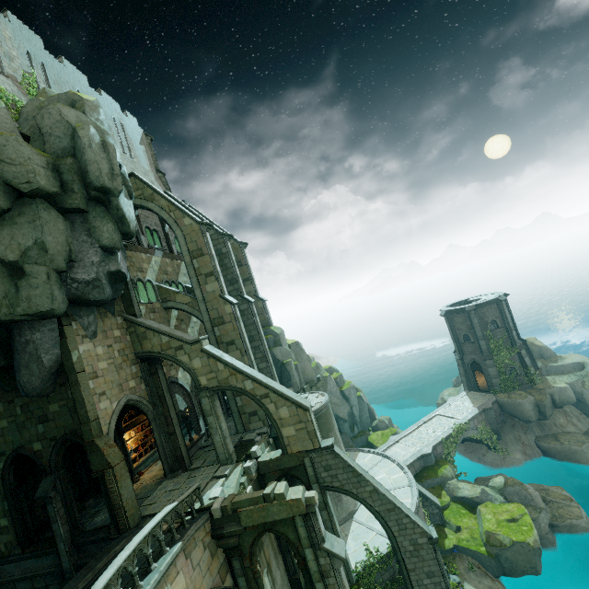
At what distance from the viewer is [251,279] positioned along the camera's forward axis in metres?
30.4

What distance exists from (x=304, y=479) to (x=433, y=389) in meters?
53.4

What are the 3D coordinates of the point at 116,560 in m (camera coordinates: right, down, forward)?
(-5.57, 8.30, 9.21)

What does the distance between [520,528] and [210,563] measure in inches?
757

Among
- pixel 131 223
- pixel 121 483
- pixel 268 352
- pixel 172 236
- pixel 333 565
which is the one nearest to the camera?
pixel 333 565

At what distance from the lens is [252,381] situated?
17094mm

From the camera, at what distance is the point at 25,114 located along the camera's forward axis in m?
16.5

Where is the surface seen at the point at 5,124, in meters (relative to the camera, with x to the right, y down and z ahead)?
(-13.88, -8.17, 14.16)

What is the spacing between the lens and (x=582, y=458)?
25.5 m

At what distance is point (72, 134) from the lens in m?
15.5

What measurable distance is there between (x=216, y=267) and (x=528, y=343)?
37.9 meters

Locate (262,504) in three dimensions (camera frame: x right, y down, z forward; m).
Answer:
(-1.39, 9.18, 12.85)

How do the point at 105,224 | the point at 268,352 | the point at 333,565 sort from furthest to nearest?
the point at 268,352
the point at 105,224
the point at 333,565

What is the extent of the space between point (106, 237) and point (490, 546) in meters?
29.8

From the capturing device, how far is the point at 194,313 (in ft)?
72.9

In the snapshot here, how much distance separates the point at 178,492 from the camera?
1573cm

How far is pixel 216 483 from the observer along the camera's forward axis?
1547cm

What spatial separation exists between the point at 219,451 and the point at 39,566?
975 centimetres

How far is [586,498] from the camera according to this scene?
24.6 m

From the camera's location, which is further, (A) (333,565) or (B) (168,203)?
(B) (168,203)

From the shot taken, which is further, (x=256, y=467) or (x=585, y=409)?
(x=585, y=409)

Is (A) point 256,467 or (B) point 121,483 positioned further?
(A) point 256,467

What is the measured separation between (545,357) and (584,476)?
12.6 meters
